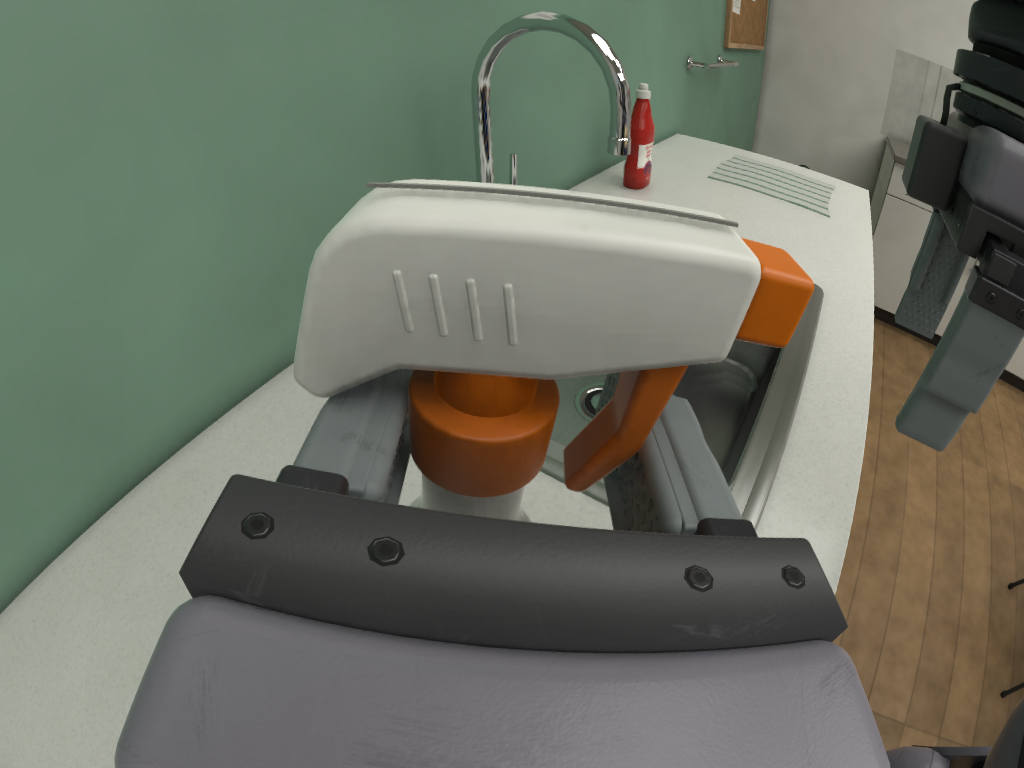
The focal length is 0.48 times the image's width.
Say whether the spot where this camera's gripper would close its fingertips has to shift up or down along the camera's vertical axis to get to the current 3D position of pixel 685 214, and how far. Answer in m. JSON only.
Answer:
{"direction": "up", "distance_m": 0.023}

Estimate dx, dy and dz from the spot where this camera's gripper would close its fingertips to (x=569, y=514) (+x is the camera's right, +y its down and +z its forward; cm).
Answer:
(4.7, 11.7, 25.1)

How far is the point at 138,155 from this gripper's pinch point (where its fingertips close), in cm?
41.4

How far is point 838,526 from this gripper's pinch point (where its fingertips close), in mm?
393

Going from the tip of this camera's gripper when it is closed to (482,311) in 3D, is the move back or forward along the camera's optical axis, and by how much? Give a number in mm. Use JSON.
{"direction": "back", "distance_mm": 73}

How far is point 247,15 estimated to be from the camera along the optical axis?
329 millimetres

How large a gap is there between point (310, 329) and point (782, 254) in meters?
0.091

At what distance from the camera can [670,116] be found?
126.8 centimetres

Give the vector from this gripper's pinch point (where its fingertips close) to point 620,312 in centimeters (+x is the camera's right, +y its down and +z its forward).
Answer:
(1.7, -0.5, -7.4)

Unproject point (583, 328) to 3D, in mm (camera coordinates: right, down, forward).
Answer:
(12, -9, 82)

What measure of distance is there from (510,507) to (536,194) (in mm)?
75

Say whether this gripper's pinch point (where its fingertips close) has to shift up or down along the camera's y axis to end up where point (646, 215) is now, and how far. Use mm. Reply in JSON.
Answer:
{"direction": "up", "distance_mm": 23}

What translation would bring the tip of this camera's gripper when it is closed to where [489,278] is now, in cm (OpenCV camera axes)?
(-0.5, -1.0, -7.7)

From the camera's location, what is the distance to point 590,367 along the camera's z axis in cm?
8.7

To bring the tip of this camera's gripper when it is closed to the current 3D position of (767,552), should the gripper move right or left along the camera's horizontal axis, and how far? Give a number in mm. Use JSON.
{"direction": "right", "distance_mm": 40}

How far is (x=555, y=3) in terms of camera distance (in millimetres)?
667

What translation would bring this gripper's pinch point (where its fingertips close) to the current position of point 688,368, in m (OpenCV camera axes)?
(0.295, -0.019, 0.639)

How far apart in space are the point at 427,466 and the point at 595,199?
0.064 m

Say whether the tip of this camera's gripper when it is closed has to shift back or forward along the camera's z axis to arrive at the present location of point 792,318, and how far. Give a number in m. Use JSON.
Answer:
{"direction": "back", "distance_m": 0.071}

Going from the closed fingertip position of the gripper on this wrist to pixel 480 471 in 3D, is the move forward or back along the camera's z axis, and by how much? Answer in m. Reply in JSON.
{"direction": "back", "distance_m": 0.054}
